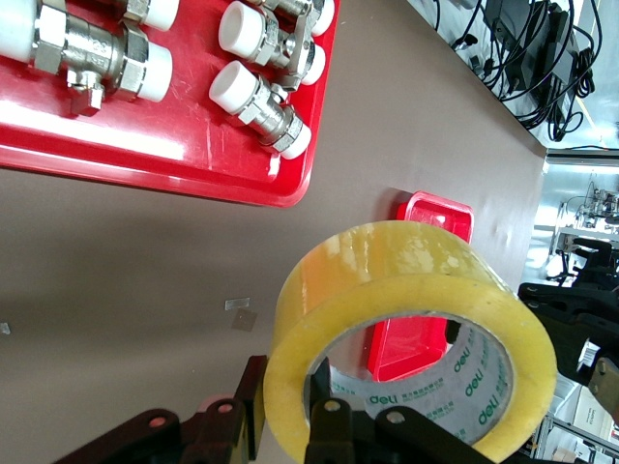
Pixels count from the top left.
Tell me the distance between the camera and the tape @ x=387, y=279. [centimeters] Round it. Digits only.
Answer:
12
The spot at x=545, y=370 and the spot at x=303, y=145: distance? [centimeters] Round it. Digits only.
Answer:
31
From this vantage point, how far off is the spot at x=405, y=330? [centimeters] Round it. Digits only.
Answer:
71
the spot at x=101, y=99 or the spot at x=266, y=266 nearer to camera
Answer:
spot at x=101, y=99
98 centimeters — is the spot at x=230, y=284 closer than that to the camera? Yes or no?
Answer:
Yes
Give me the depth of the spot at x=545, y=370. [centimeters] Round it. Digits only.
Answer:
13
